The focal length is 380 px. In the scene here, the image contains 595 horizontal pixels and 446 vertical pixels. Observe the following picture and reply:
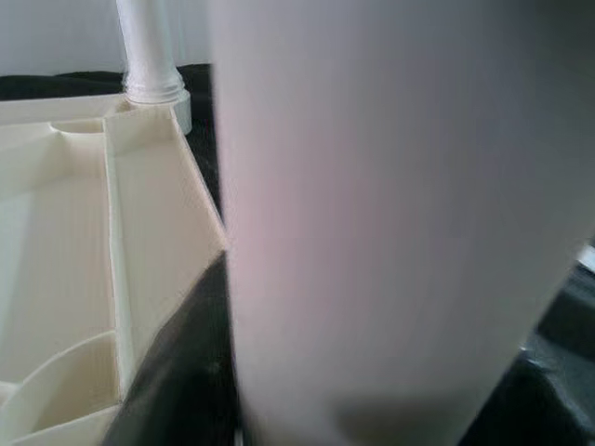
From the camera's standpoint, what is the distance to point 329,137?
0.047 m

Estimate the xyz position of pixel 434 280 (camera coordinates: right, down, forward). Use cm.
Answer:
(1.9, 0.8, 5.2)

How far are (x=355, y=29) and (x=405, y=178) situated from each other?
1.8cm

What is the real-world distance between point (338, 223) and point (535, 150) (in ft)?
0.081

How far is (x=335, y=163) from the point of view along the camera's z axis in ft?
0.158

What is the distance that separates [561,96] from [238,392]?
61 millimetres

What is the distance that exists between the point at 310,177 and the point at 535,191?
0.028 metres

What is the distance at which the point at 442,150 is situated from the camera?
0.044m

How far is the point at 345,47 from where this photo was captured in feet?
0.141

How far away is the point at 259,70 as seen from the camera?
1.83 inches

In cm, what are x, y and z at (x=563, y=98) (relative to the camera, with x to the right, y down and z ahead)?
(2.9, -1.3, 4.1)

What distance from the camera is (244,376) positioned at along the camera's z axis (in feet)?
0.198

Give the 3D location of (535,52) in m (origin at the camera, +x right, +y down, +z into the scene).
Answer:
(0.025, -0.018, 0.040)

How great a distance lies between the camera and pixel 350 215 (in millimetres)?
50

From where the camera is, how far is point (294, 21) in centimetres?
4.3

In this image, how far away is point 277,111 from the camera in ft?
0.158
